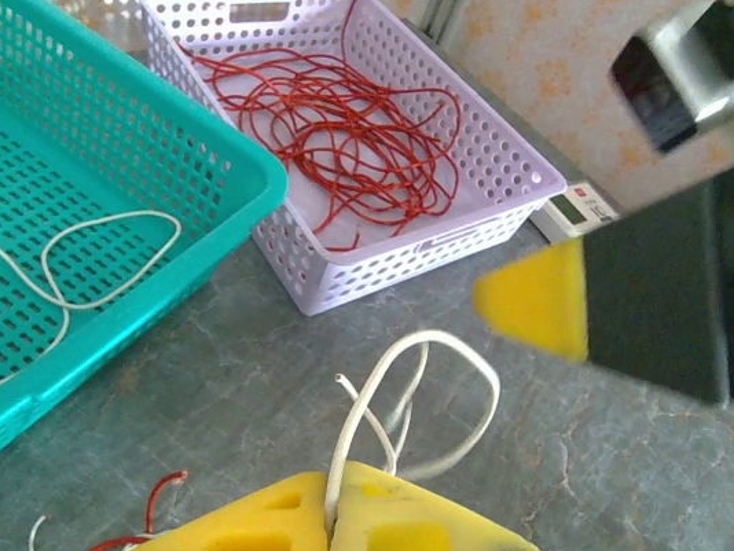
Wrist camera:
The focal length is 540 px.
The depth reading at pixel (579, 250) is 15.4 cm.
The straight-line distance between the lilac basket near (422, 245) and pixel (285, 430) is 16.5 cm.
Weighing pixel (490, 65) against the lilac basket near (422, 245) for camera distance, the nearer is the lilac basket near (422, 245).
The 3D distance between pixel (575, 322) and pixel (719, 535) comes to 36.3 cm.
